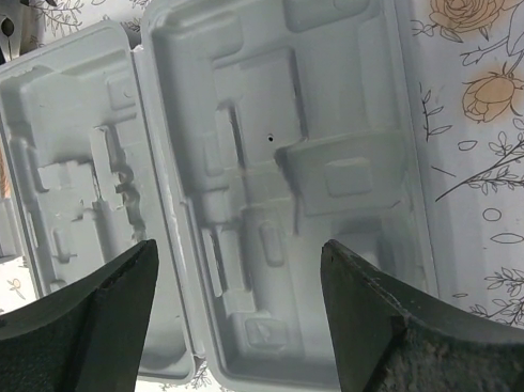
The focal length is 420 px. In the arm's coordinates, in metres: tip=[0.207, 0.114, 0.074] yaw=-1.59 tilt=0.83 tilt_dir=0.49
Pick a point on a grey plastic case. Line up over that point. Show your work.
Grey plastic case: at (242, 140)
Going straight down, the gripper lands at: (298, 217)
Offset right in the picture ≈ -0.025 m
Offset up in the picture ≈ 0.037 m
Picture right, in the arm's axes = (cos(yaw), sin(yaw)) = (cos(-1.59), sin(-1.59)) = (-0.019, -1.000)
Picture up, in the arm's axes = (-sin(yaw), cos(yaw)) = (1.000, -0.019)
Move = offset right × picture right + offset up × picture up = -0.025 × (-0.019, -1.000) + 0.037 × (1.000, -0.019) = (0.037, 0.024) m
New position = tip + move = (0.207, 0.114) + (0.037, 0.024) = (0.244, 0.138) m
Length of the move = √(0.037² + 0.024²) = 0.044 m
Lined up before moving (within 0.02 m)? 0.044 ≥ 0.02, so no
